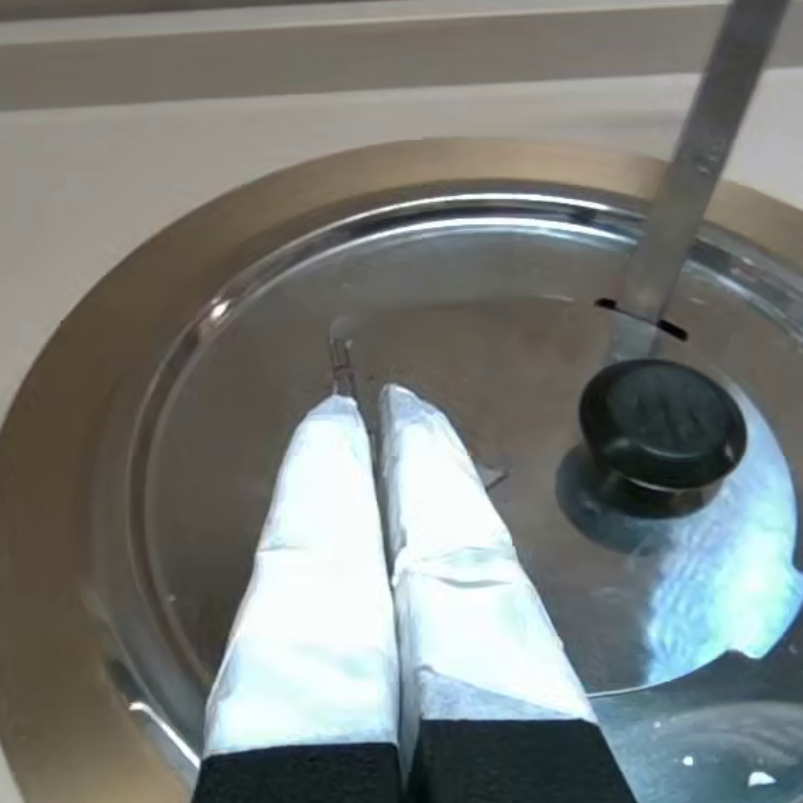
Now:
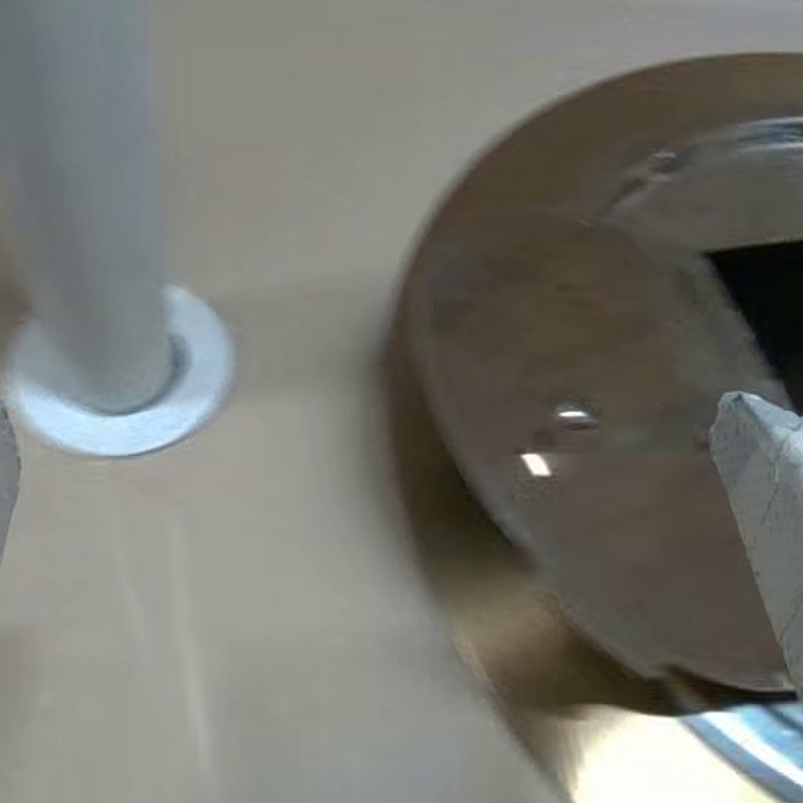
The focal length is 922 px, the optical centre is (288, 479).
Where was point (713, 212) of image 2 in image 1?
[325, 293]
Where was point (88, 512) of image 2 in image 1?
out of view
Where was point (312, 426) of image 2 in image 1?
out of view
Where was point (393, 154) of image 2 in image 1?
[30, 277]
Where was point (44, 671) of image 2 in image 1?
out of view
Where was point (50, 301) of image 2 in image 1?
out of view
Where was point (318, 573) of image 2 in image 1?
out of view
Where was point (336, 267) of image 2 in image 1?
out of view
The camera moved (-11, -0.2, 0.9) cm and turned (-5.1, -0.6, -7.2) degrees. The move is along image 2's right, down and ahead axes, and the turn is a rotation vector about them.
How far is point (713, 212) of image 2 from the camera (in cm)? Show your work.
In image 1: (325, 293)
Lens distortion: small
Corrected for the turn = (325, 293) rotated by (5.1, 0.6, 7.2) degrees = (364, 213)
Disparity in x = 364 - 713 = -349 px
Pixels from centre = 364 - 288 = 76 px
Depth = (focal length * move right - pixels from centre * move ahead) / disparity = (922 * (-11) - 76 * 0.9) / (-349) = (-10142 - 68.4) / (-349) = -10210.4 / (-349) = 29.3 cm
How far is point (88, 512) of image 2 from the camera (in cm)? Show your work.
In image 1: out of view, so can't triangulate
Estimated depth: about 23.2 cm
